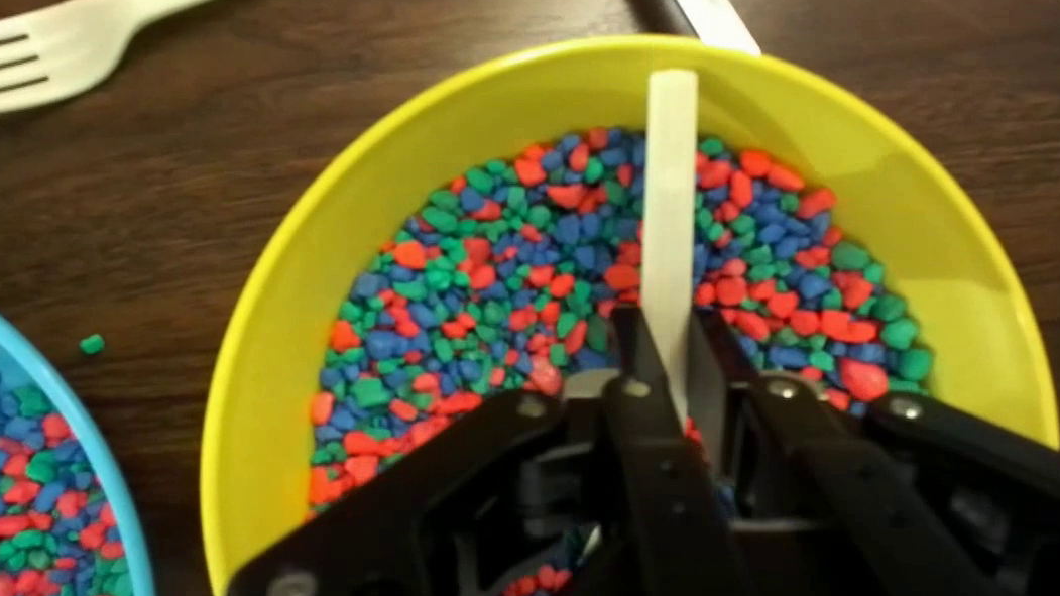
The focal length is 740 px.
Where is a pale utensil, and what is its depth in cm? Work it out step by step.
Location: (670, 196)
Opposite edges: (642, 246), (692, 247)
Size in pixels = √((692 − 642)² + (247 − 246)²) = 50 px
True size ≈ 1.1 cm
Distance = focal length × true size / size in pixels = 740 × 1.1 / 50 = 16.3 cm
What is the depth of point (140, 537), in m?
0.138
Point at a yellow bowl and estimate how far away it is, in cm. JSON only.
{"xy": [969, 317], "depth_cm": 16.4}
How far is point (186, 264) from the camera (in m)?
0.204
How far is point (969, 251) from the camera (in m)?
0.157
